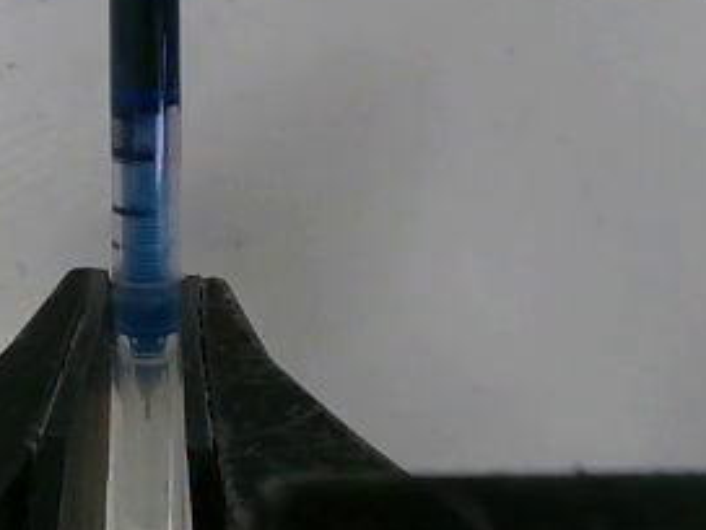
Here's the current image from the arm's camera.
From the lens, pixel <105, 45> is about twenty-six centimetres away.
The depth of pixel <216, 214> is twenty-nine centimetres.
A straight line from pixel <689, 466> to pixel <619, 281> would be eight centimetres long.
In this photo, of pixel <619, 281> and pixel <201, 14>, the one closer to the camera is pixel <201, 14>.
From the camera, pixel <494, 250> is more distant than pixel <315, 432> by twenty-eight centimetres.
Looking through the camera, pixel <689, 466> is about forty-four centimetres away.
